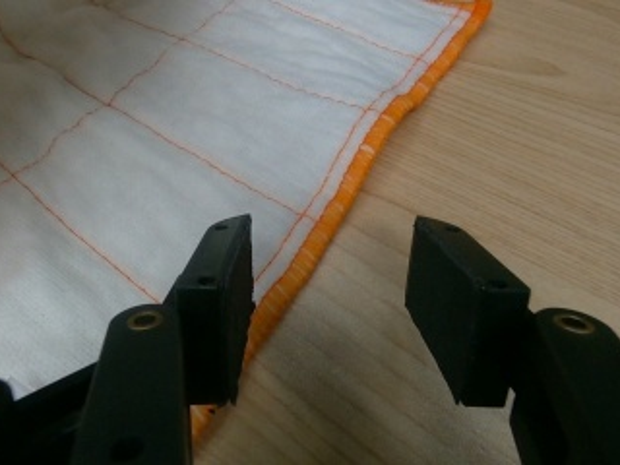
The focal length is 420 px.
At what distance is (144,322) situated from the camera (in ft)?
0.220

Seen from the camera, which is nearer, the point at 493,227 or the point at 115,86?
the point at 493,227

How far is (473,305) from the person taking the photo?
6.9cm

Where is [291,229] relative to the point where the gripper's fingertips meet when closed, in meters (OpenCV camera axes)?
(-0.009, -0.007, 0.018)

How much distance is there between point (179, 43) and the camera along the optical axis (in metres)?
0.177

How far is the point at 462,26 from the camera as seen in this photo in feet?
0.606

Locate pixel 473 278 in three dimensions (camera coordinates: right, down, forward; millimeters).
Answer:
(27, 7, 70)

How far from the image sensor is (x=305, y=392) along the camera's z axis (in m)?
0.107

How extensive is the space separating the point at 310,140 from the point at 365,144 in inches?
0.76

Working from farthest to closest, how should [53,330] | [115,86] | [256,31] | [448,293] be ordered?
1. [256,31]
2. [115,86]
3. [53,330]
4. [448,293]

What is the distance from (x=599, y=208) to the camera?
140 millimetres

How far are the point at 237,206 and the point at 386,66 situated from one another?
0.088m

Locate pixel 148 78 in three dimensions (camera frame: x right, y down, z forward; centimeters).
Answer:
(-6.5, -6.2, 16.5)

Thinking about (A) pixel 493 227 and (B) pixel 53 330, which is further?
(A) pixel 493 227

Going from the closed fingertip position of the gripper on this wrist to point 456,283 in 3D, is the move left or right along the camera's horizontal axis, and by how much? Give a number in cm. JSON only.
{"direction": "right", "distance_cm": 2.2}

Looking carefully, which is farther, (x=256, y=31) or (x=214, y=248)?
(x=256, y=31)

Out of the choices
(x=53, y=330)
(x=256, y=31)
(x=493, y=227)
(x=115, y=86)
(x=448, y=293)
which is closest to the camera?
(x=448, y=293)

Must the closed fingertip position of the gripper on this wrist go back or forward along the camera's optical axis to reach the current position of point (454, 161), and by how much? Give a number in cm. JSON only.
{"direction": "forward", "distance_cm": 3.5}

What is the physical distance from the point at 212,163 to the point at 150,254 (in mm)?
38

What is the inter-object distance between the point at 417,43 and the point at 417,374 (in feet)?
0.450

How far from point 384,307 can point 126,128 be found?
0.110 metres

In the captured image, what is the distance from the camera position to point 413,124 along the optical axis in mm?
156

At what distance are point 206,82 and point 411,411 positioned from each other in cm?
13.6

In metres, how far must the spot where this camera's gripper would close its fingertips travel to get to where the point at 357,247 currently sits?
0.020

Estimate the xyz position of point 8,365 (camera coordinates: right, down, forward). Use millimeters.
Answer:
(-79, 35, 106)

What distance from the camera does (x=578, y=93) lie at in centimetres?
16.8

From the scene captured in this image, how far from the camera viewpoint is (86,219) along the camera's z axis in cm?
13.0
